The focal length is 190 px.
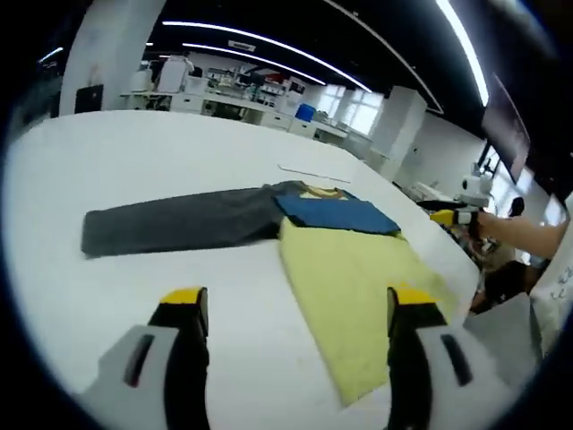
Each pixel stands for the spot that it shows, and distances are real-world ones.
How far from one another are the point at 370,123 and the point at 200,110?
4809 mm

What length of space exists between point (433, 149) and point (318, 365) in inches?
220.03

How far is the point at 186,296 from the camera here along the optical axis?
84mm

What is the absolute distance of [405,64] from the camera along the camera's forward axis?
91.50 inches

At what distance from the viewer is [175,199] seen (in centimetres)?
26.7

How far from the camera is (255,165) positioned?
0.495 m

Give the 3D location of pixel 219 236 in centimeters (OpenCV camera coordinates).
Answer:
(-10.4, 3.6, 24.4)

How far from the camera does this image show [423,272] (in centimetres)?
33.9

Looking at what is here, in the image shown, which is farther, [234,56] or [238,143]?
[234,56]

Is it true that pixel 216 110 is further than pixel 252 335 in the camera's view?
Yes

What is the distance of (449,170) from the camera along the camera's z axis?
140.20 inches

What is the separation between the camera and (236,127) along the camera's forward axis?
80.5 cm

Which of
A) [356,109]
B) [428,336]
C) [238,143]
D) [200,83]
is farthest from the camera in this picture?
[356,109]

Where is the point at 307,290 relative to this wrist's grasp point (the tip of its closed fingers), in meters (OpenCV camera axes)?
(0.018, 0.050, 0.096)

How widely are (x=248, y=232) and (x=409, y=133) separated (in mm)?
4999

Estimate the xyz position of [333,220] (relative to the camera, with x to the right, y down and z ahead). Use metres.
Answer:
(0.078, 0.022, 0.379)

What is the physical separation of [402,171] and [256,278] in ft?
18.252

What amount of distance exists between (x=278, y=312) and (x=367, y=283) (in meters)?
0.153

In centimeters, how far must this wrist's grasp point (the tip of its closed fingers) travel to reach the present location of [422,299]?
8.7

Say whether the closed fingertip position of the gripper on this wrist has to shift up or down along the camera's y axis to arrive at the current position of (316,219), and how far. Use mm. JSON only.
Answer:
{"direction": "up", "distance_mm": 33}

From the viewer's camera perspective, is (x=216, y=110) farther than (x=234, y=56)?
No

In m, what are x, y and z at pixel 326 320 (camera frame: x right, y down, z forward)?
(0.036, 0.129, 0.191)

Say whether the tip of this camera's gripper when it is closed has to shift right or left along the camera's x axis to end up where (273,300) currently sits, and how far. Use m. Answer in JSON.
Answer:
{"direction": "left", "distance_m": 0.022}

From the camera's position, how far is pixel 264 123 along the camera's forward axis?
7.412 feet

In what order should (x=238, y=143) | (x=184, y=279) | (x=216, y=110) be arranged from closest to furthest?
(x=184, y=279)
(x=238, y=143)
(x=216, y=110)

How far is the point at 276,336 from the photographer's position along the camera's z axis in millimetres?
159

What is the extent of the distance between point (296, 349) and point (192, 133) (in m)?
0.682
